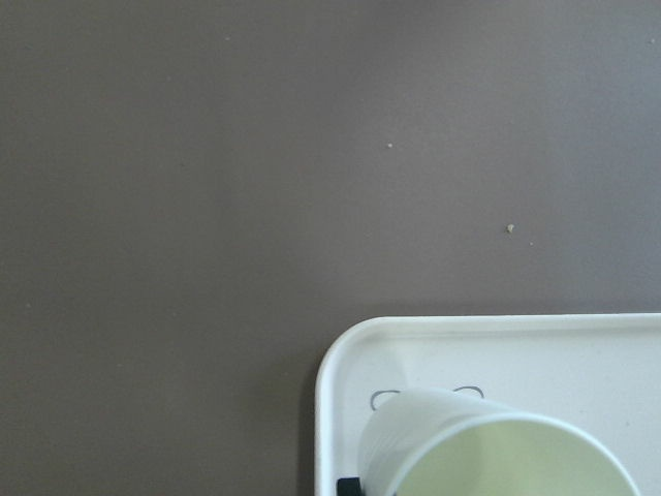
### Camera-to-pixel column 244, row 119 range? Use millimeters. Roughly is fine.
253 millimetres.

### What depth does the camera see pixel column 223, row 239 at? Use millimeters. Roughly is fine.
239 millimetres.

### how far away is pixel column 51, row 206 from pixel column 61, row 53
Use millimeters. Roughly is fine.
80 millimetres.

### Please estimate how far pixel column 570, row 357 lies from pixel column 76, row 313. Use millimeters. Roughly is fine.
252 millimetres.

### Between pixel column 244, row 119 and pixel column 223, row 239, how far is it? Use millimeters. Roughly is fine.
65 millimetres.

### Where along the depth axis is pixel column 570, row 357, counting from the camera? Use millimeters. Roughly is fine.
262 millimetres.

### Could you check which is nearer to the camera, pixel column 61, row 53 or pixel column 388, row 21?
Pixel column 61, row 53.

